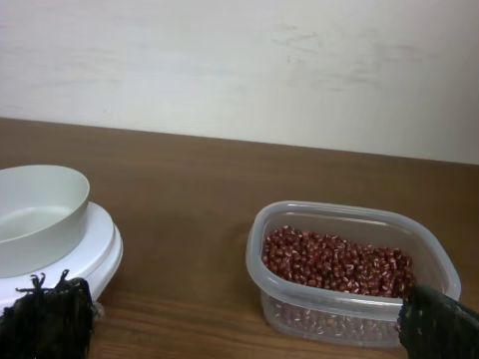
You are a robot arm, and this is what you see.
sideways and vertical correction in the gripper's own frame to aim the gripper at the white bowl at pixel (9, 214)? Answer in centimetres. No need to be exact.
24 cm to the left and 9 cm down

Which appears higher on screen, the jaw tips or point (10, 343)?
the jaw tips

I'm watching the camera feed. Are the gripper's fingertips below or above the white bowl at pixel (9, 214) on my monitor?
below

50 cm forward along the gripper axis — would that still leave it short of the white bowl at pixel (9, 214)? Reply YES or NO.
NO

